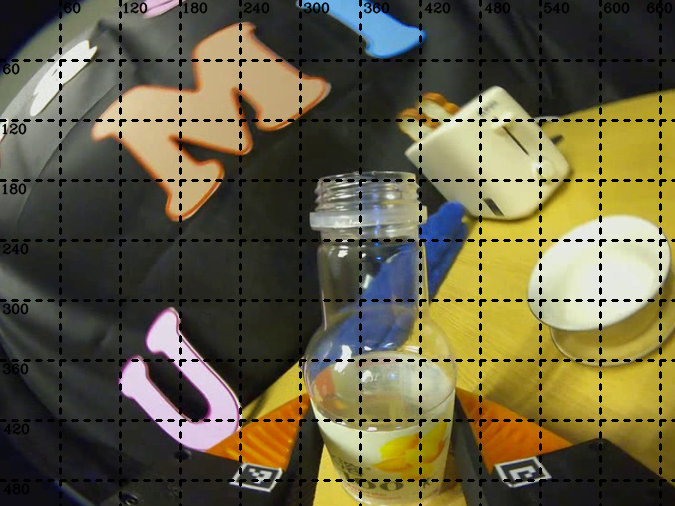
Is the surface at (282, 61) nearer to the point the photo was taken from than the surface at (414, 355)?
no
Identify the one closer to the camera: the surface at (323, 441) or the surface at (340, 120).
The closer one is the surface at (323, 441).
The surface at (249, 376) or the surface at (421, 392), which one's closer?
That's the surface at (421, 392).
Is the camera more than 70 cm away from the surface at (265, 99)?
no
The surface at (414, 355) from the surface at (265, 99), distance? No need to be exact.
The distance is about 50 cm.
